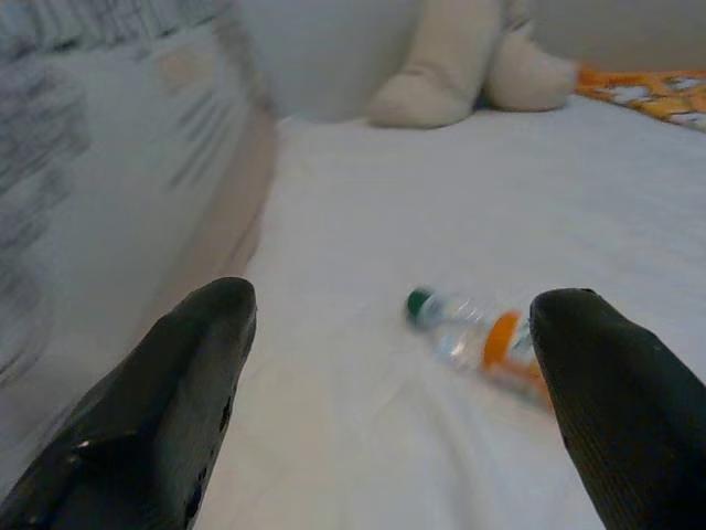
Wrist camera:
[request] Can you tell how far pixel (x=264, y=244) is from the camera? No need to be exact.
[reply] 582 mm
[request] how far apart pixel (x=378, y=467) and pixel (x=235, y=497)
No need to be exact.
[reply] 92 mm
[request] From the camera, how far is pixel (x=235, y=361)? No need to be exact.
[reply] 92 mm
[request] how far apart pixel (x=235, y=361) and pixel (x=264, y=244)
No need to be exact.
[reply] 501 mm
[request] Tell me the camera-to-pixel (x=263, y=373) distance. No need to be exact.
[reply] 375 mm
